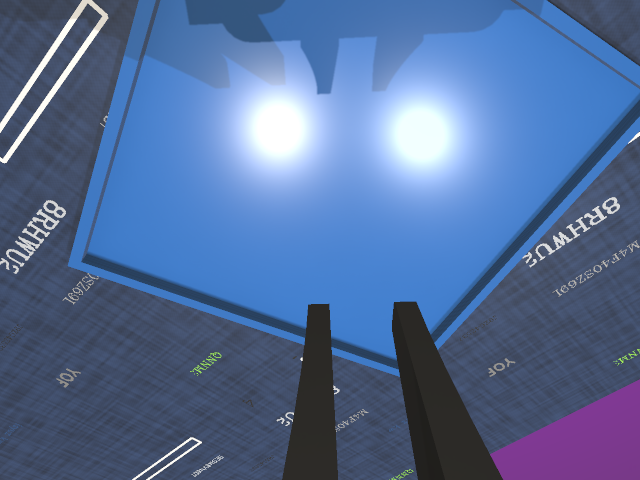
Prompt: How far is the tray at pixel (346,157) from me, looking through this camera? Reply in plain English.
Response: The tray at pixel (346,157) lies at roughly 0.204 metres from the camera.

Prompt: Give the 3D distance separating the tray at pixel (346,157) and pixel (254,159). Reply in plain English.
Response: Between the tray at pixel (346,157) and pixel (254,159), the distance is 0.043 metres.

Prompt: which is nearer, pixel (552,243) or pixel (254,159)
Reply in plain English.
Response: Between pixel (552,243) and pixel (254,159), the lens is nearest to pixel (254,159).

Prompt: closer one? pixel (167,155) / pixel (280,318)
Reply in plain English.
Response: Depth-wise, of pixel (167,155) and pixel (280,318), the nearer is pixel (167,155).

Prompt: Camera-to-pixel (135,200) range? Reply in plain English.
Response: The depth of pixel (135,200) is 0.211 metres.

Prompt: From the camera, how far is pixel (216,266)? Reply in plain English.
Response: From the viewpoint of this photo, pixel (216,266) is 0.234 metres away.

